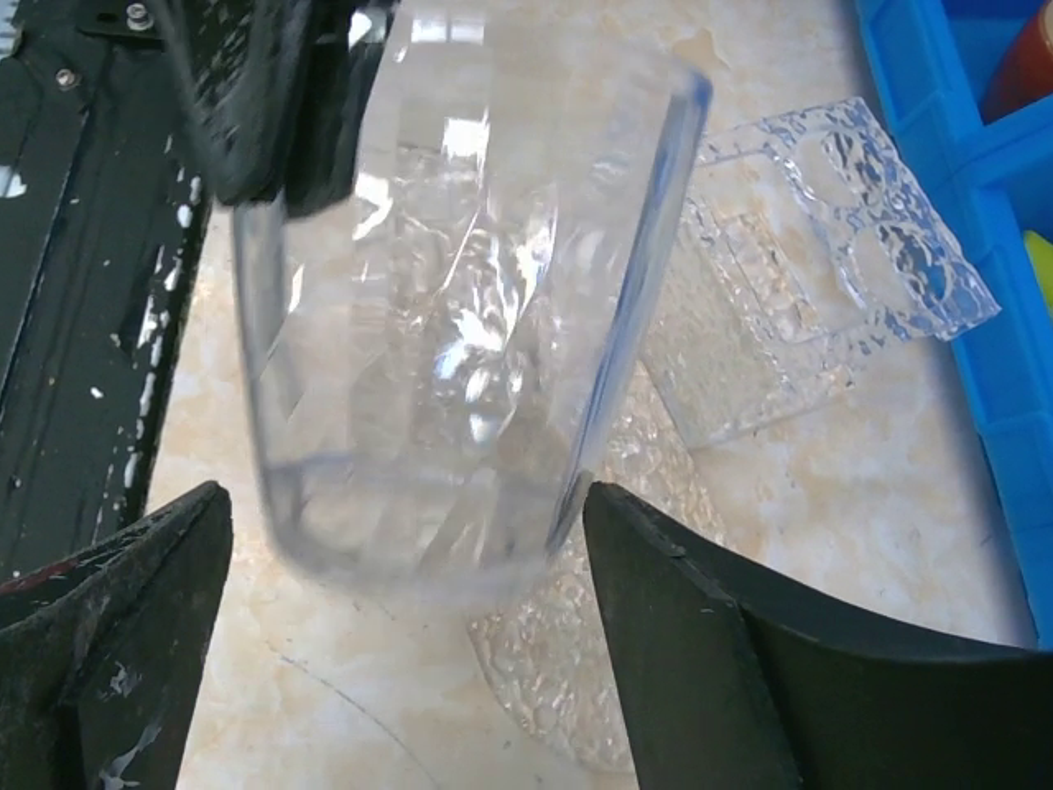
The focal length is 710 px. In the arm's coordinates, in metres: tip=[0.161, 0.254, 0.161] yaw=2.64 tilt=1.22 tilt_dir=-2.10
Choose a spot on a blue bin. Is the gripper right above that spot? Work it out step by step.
Blue bin: pixel (1019, 173)
Going straight down, the gripper lands at: (394, 578)
Offset right in the image ≈ 0.251 m
Offset up in the image ≈ 0.155 m
Image right, in the arm's axes = (cos(yaw), sin(yaw)) = (cos(2.64), sin(2.64)) = (-0.877, 0.481)
Image up, in the arm's axes = (-sin(yaw), cos(yaw)) = (-0.481, -0.877)
Move = offset right × image right + offset up × image up = 0.251 × (-0.877, 0.481) + 0.155 × (-0.481, -0.877) = (-0.295, -0.015) m
Target = tip + move = (0.161, 0.254) + (-0.295, -0.015) = (-0.134, 0.239) m
Distance to move = √((-0.295)² + (-0.015)²) = 0.295 m
Lined up (within 0.02 m)? 0.295 ≥ 0.02, so no
